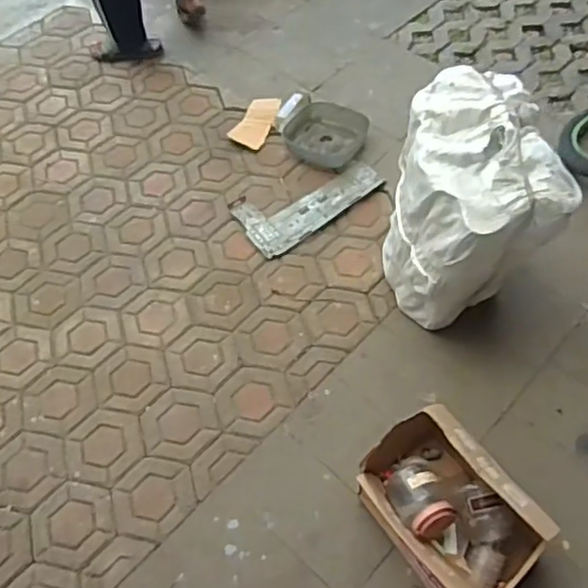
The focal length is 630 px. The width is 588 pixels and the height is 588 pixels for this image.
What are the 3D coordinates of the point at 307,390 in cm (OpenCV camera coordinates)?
(3.7, 26.3, 171.8)

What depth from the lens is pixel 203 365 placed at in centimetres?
179.4

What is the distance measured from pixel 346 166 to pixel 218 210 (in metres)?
0.46

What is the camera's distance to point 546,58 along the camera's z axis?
2501 millimetres

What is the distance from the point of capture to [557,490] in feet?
4.84

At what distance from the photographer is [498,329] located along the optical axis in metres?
1.74

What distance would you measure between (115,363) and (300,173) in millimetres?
889

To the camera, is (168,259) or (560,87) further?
(560,87)

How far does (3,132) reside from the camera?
241.1cm

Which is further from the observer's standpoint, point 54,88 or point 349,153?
point 54,88

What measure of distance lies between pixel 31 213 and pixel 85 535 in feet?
3.77

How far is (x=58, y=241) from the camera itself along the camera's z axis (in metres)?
2.10

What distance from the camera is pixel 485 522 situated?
1331 mm

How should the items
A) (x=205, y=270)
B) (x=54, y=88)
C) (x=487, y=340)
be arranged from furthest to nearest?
(x=54, y=88) > (x=205, y=270) > (x=487, y=340)

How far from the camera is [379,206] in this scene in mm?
2072

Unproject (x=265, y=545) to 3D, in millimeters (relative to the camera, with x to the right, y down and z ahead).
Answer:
(-68, 596, 1475)

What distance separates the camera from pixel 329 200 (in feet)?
6.93

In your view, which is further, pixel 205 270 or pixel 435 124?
pixel 205 270

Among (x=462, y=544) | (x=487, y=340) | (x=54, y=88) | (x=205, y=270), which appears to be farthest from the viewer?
(x=54, y=88)

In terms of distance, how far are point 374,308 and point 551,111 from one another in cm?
107.3

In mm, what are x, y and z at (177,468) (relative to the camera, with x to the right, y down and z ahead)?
(-302, 451, 1623)

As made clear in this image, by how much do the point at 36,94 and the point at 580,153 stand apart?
2.01 m

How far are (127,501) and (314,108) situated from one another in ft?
4.80
